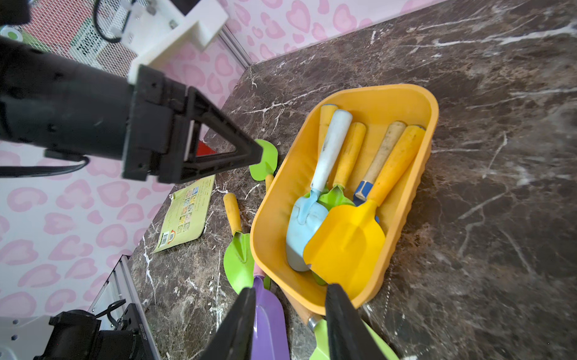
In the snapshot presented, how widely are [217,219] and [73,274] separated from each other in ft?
1.566

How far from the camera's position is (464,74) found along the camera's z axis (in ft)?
0.897

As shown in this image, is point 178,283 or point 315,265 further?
point 178,283

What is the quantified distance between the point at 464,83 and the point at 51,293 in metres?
0.964

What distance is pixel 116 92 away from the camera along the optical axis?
0.129 m

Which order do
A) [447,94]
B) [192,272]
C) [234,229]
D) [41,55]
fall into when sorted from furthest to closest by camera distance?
[192,272], [234,229], [447,94], [41,55]

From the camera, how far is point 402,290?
0.682ft

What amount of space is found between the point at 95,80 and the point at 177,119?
4.9 cm

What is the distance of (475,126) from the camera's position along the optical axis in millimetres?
239

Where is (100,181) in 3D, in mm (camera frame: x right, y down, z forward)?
(-515, 5, 562)

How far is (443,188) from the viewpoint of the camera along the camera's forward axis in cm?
22.9

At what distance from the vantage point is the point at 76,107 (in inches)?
4.74

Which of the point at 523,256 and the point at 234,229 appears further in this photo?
the point at 234,229

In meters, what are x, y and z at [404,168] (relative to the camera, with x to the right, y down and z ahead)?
(0.135, -0.012, 0.243)

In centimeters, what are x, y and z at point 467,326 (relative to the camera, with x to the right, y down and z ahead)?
(14.8, 11.3, 17.3)

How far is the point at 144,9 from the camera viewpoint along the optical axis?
5.77 inches

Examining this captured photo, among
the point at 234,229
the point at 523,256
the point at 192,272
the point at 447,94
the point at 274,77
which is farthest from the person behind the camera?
the point at 274,77

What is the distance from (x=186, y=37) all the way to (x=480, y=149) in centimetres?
30.2

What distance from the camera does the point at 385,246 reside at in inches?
6.84

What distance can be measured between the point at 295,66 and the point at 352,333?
1.905 ft

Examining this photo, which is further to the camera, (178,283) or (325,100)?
(178,283)

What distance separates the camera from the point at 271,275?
0.746 ft

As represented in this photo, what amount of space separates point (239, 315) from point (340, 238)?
16.8cm
